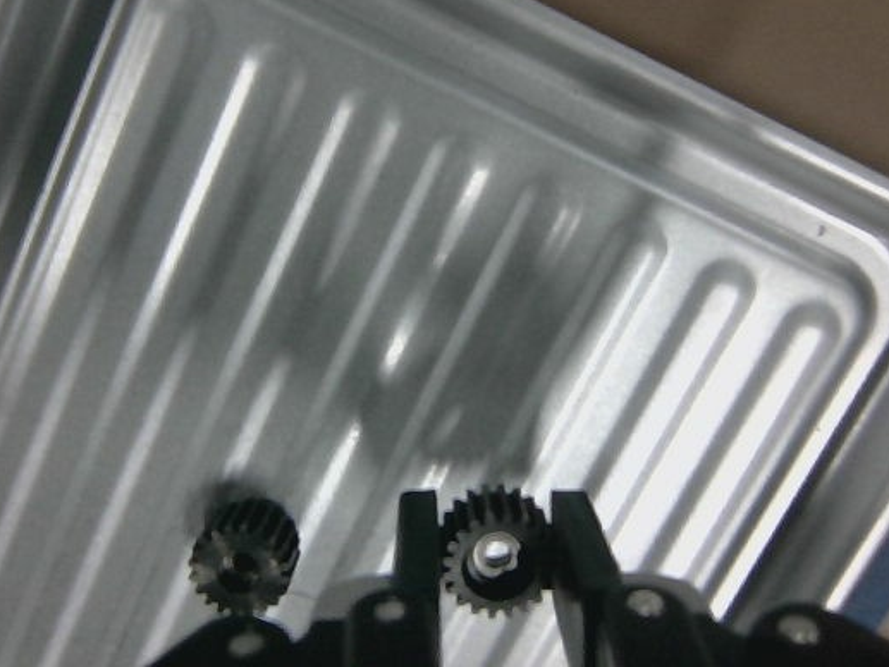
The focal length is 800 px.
will need to grip the gear near <246, 550>, how wide is it
(Unit: inches) No need to be exact.
1 inch
Along the viewing direction, how far away is the ribbed metal tray near <300, 215>? (Unit: inches) No need to be exact.
8 inches
